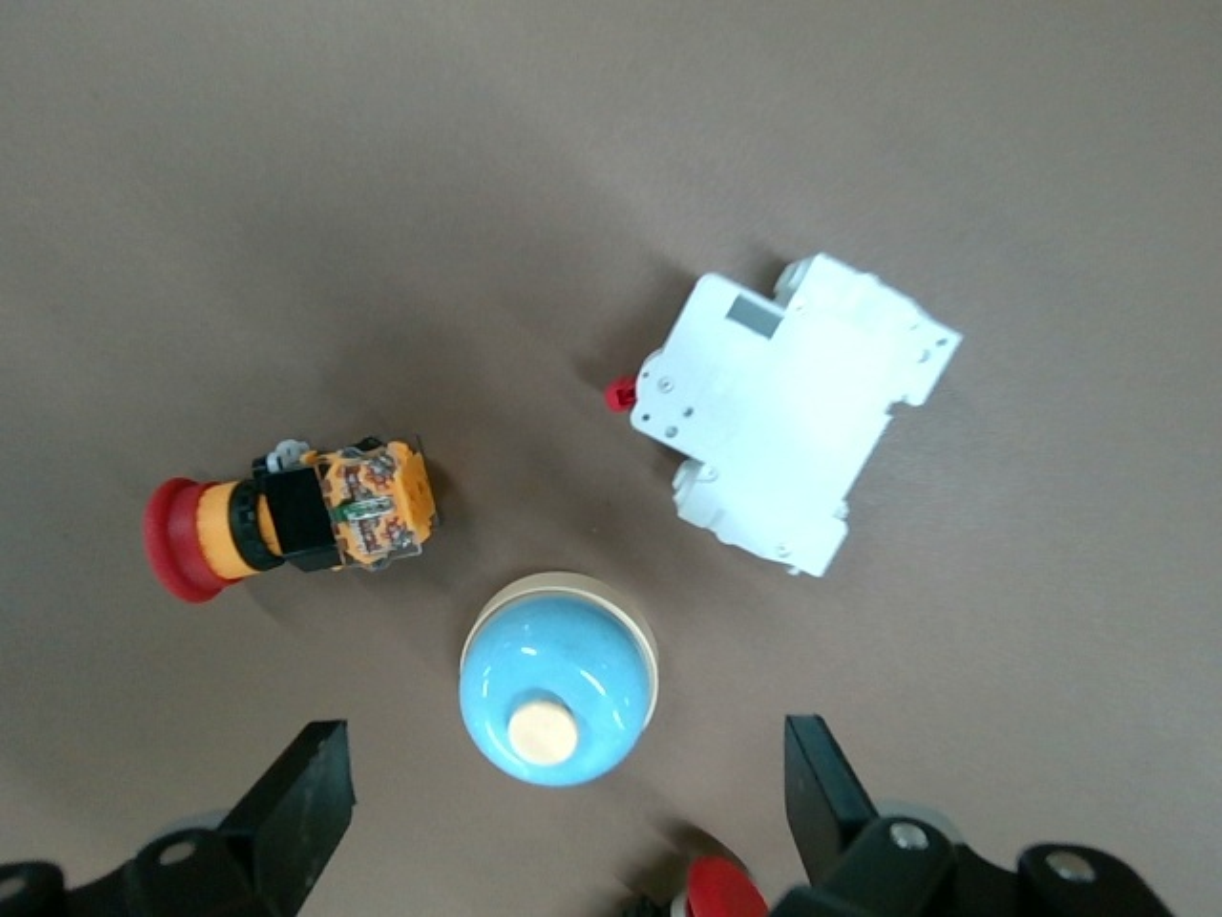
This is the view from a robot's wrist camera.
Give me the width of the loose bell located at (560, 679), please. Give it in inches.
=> I'd estimate 2.4 in.
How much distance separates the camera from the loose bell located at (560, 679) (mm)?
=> 210 mm or so.
